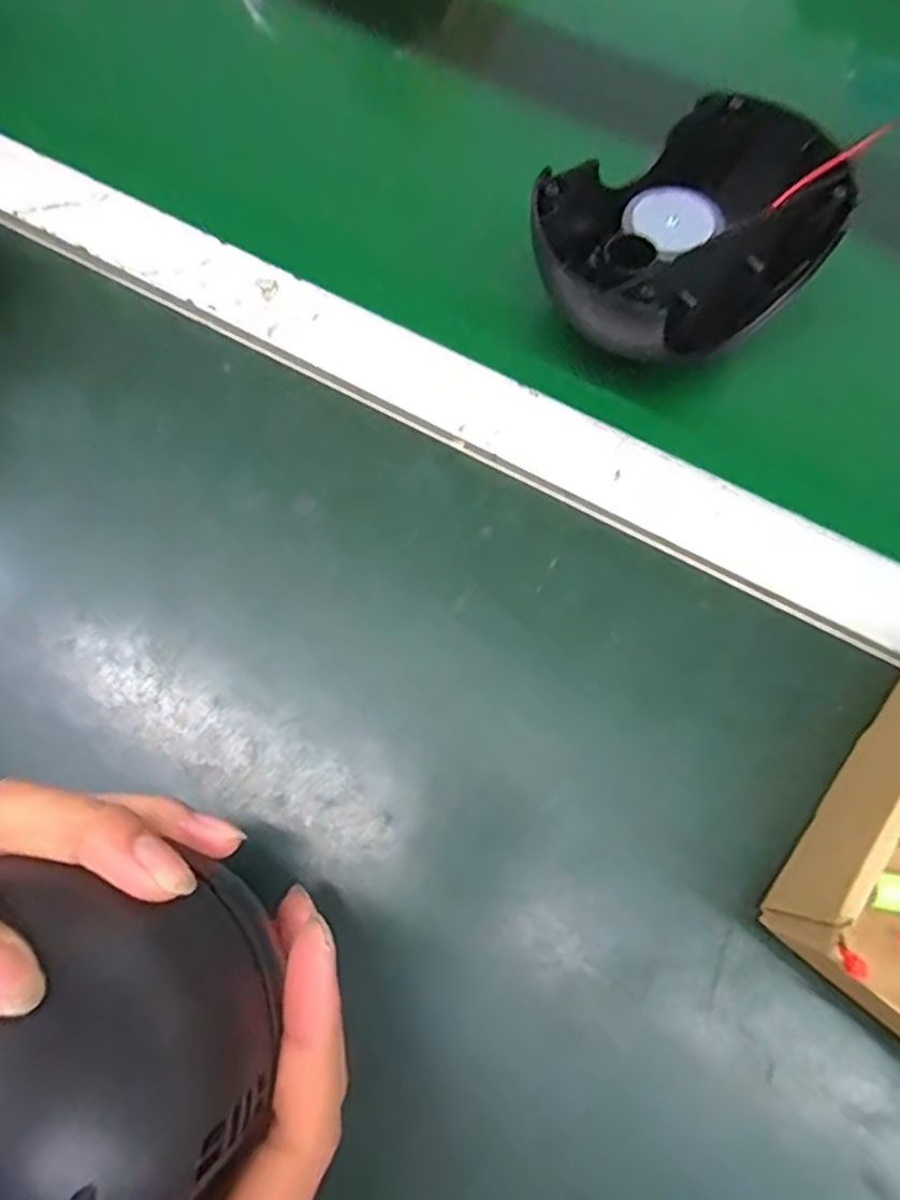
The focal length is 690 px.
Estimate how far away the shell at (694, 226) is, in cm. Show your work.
Endpoints: (551, 298), (848, 161)
Physical size ≈ 14.4 cm
Size in pixels = √((848 - 551)² + (298 - 161)²) = 327 px
Depth = focal length × physical size / size in pixels = 690 × 14.4 / 327 = 30.4 cm
